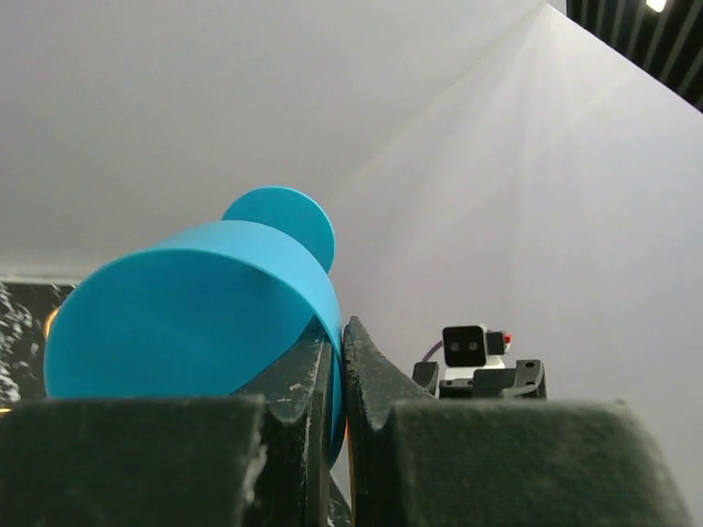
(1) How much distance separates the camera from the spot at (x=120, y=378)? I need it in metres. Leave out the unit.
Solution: 0.142
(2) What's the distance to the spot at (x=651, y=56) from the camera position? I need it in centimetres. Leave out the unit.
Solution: 272.8
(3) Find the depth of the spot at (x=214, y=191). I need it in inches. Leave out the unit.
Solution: 32.3
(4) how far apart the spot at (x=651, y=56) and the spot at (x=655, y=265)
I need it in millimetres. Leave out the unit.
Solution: 2843
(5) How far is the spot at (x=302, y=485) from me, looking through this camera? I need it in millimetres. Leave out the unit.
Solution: 57
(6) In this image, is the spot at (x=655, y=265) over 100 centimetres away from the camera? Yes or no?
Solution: No
